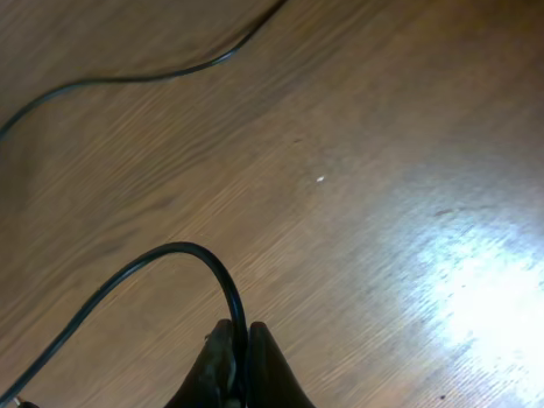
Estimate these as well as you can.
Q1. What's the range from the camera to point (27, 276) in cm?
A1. 27.9

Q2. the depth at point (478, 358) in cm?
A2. 30.5

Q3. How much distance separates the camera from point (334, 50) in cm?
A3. 28.2

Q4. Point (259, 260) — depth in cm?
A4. 28.9

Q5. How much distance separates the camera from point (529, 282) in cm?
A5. 30.4

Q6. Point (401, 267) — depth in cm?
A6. 29.6

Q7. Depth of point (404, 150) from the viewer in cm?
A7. 29.0

